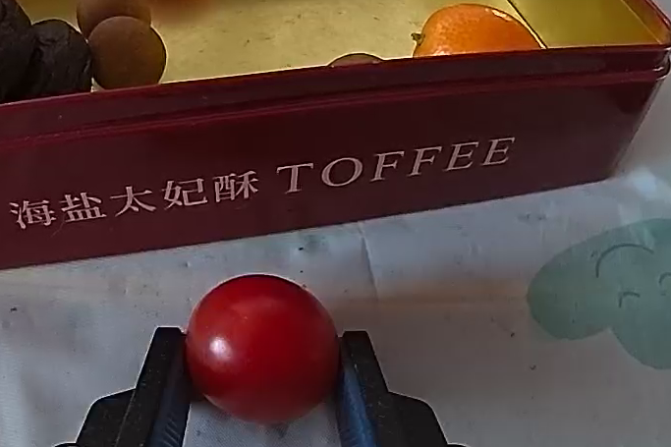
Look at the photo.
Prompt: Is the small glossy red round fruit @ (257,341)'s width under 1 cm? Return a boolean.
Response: False

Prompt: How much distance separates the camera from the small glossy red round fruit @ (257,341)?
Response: 10.3 cm

